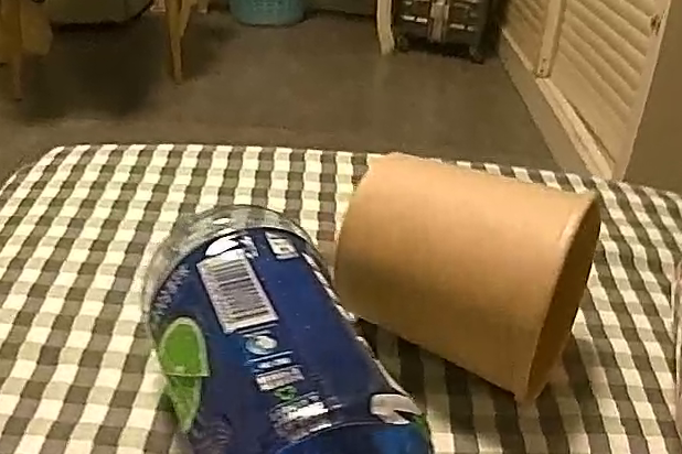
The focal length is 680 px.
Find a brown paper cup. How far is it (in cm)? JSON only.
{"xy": [461, 261], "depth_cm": 23.1}
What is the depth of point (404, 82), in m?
1.956
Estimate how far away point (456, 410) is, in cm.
25.9
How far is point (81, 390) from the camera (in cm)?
26.8
